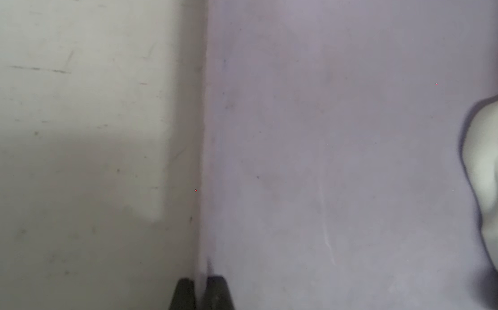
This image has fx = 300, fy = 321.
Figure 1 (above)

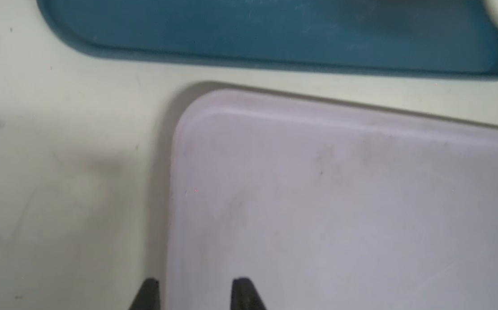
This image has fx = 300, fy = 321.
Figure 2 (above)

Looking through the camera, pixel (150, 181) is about 150 mm away.
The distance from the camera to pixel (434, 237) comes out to 221 mm.
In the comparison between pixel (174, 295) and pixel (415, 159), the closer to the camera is pixel (174, 295).
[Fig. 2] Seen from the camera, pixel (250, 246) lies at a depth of 166 mm.
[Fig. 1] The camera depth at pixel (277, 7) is 105 mm.
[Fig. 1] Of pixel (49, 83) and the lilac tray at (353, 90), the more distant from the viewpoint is the lilac tray at (353, 90).
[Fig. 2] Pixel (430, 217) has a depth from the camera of 223 mm.
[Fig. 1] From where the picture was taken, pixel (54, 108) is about 82 mm away.
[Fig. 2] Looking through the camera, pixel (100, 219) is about 137 mm away.
